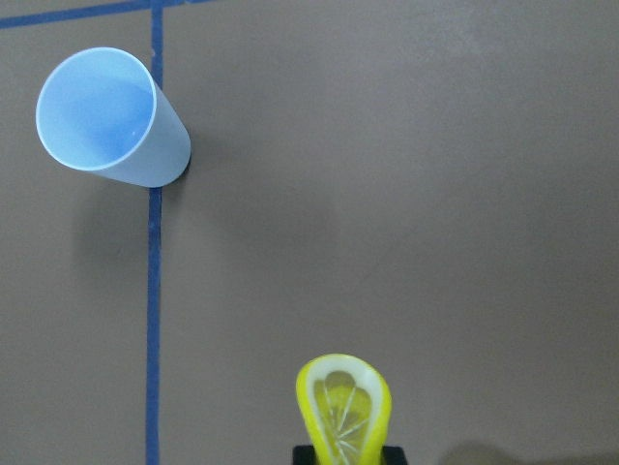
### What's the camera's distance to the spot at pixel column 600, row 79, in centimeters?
32.7 centimeters.

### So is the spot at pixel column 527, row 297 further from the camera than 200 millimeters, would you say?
Yes.

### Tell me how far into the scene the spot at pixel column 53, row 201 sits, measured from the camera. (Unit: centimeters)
36.5 centimeters.

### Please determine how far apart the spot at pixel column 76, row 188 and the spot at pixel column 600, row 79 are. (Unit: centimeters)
41.2 centimeters.

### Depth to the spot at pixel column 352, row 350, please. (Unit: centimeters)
31.7 centimeters.

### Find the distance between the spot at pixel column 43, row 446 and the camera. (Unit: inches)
13.1 inches.

